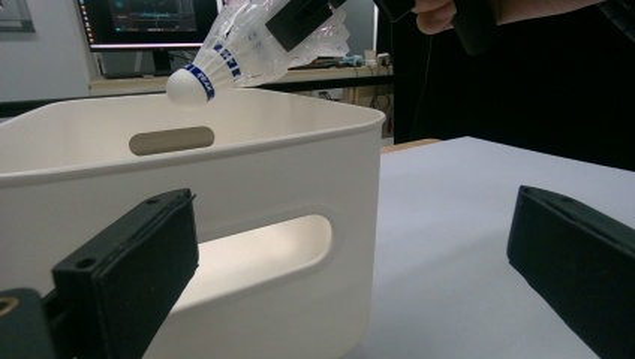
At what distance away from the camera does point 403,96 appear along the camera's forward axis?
1584mm

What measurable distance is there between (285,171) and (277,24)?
126mm

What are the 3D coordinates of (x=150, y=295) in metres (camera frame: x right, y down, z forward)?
(-0.035, 0.024, 0.068)

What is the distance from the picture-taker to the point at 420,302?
24.7 cm

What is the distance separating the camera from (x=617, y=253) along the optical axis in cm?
6.1

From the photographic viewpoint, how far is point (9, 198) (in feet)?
0.302

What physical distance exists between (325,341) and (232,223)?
3.92 inches

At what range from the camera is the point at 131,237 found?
64 millimetres

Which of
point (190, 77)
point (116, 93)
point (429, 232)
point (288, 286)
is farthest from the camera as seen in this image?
point (116, 93)

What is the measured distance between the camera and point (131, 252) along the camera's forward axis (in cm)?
6.1

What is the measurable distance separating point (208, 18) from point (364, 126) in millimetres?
1674

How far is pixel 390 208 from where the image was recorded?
1.321 ft

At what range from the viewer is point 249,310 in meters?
0.145

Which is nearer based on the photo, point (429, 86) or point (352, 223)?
point (352, 223)

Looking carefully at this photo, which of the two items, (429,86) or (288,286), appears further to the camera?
(429,86)

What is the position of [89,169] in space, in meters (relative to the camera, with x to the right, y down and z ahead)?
(-0.069, -0.003, 0.098)

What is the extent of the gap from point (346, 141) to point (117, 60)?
2193mm
